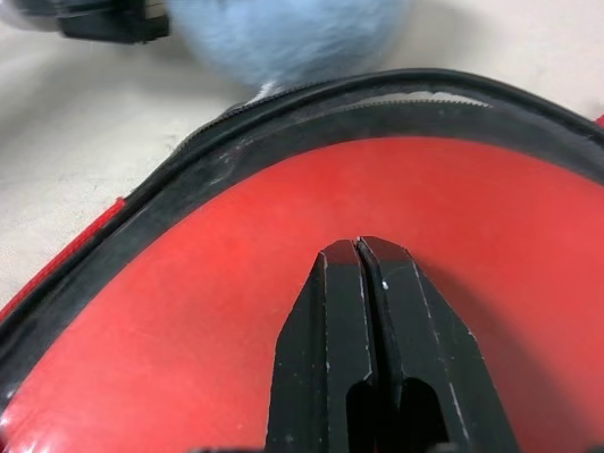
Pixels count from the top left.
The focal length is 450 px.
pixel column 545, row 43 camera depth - 16.8 cm
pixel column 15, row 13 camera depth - 13.8 cm
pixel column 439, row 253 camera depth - 10.6 cm
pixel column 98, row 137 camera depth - 18.1 cm
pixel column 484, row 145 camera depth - 12.0 cm
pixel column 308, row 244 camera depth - 11.1 cm
